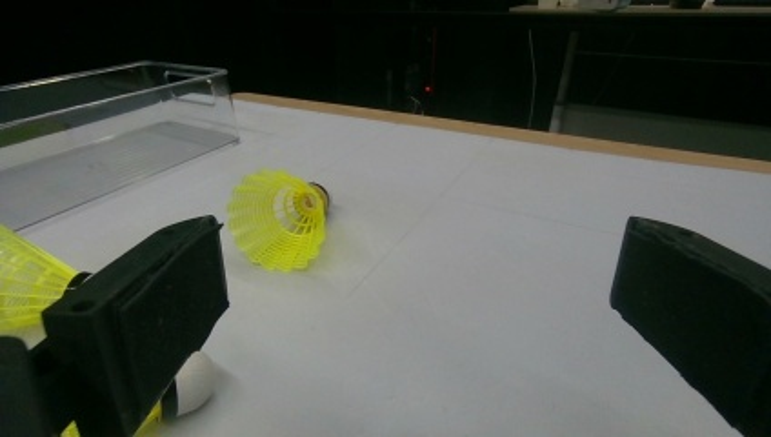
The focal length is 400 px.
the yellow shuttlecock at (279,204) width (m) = 0.062
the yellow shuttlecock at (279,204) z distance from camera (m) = 0.253
